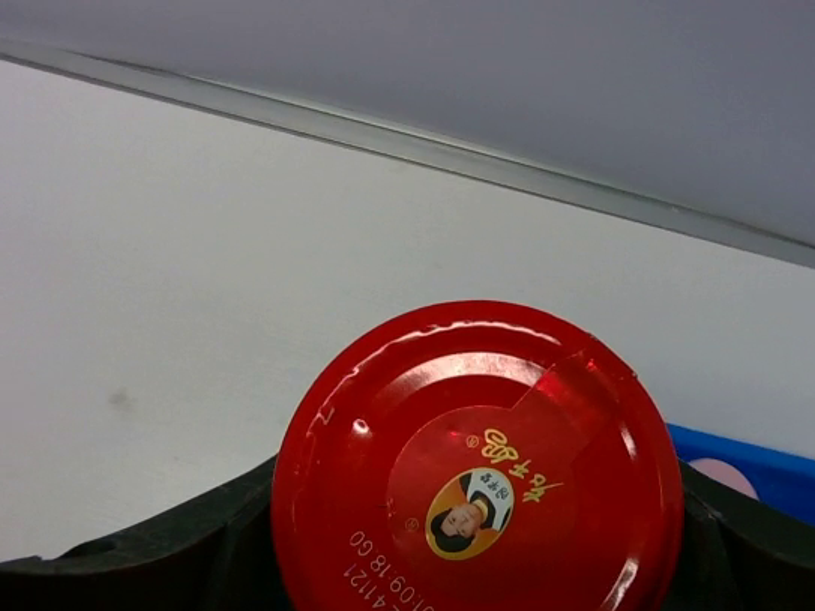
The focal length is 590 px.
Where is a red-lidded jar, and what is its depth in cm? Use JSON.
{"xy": [478, 499], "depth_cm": 9.5}
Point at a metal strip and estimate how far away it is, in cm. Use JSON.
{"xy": [321, 123], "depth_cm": 51.3}
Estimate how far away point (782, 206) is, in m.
0.501
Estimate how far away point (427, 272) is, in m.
0.460
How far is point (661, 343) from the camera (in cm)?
45.7
